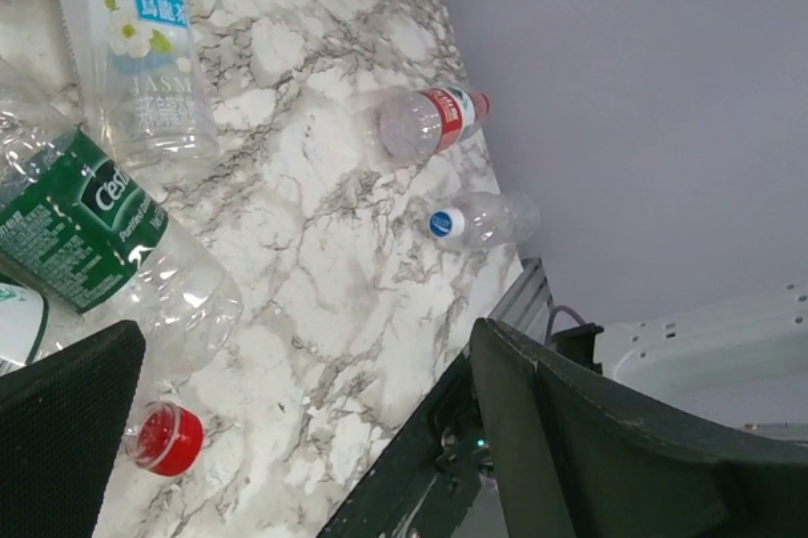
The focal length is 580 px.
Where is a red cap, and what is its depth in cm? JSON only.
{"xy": [164, 445], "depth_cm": 26.4}
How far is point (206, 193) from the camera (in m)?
0.367
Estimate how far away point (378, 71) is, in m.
0.575
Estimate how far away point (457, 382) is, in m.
0.581
